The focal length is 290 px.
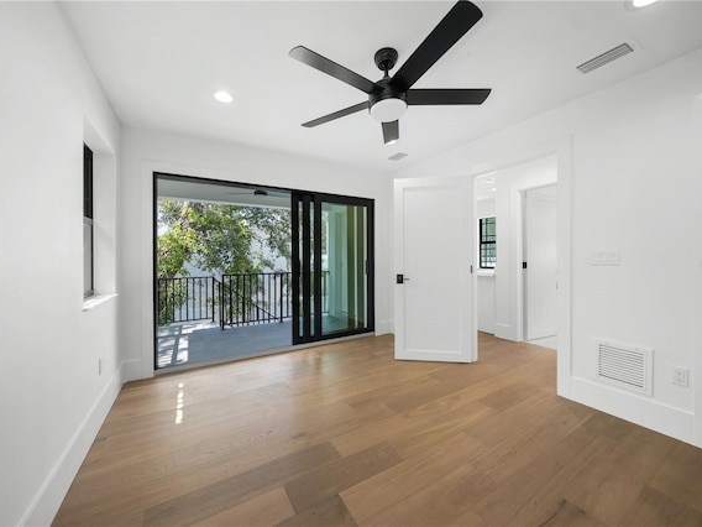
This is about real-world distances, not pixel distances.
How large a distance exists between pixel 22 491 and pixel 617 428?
3306 mm

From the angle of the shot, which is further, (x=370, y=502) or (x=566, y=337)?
(x=566, y=337)

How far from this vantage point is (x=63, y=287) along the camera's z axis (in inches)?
60.1

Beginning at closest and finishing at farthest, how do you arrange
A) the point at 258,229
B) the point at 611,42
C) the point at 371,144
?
the point at 611,42, the point at 371,144, the point at 258,229

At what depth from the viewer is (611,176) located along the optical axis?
7.43ft

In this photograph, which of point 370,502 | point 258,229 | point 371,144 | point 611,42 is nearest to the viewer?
point 370,502

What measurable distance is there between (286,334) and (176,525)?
3.35 metres

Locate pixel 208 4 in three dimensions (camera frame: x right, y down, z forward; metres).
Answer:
(-0.74, -1.34, 1.49)

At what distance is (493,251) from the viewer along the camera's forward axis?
5.51 m

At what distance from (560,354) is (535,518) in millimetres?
1614

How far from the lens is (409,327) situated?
347cm

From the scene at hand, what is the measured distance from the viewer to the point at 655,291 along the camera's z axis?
2074mm

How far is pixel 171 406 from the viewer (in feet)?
7.76

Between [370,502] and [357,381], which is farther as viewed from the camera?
[357,381]

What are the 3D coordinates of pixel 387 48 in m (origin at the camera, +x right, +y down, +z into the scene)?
(0.22, -1.31, 1.78)

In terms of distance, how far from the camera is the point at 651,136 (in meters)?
2.07

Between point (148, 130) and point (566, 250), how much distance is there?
413cm

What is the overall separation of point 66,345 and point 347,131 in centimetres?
280

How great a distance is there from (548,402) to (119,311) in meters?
3.92

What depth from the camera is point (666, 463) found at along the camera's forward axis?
1713 mm

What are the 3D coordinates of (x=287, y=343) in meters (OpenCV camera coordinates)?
(-0.91, 1.13, 4.13)

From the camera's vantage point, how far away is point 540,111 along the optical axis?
263 cm
